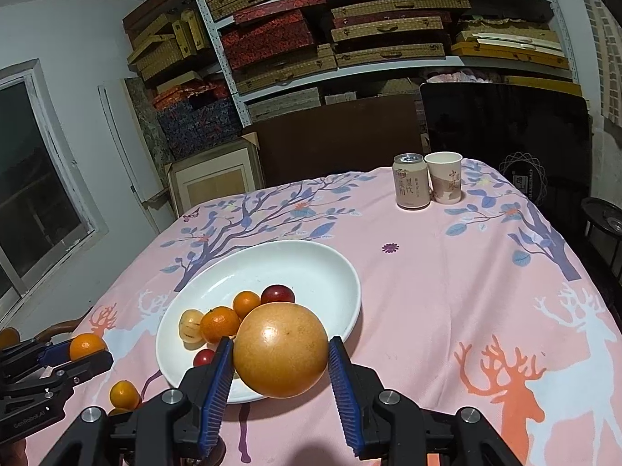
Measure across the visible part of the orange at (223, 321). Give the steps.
Physical span: about 4.5 cm
Endpoints: (201, 331), (238, 315)
Span in pixels = sqrt((238 - 201)^2 + (331 - 315)^2) = 40 px
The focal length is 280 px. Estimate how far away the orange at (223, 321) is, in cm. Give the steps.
Depth = focal length * physical span / span in pixels = 280 * 4.5 / 40 = 31.5 cm
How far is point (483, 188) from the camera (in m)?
0.426
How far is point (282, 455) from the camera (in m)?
0.201
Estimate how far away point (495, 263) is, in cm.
27.2
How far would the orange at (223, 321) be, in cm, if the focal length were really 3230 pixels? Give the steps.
Depth = focal length * physical span / span in pixels = 3230 * 4.5 / 40 = 363.4 cm
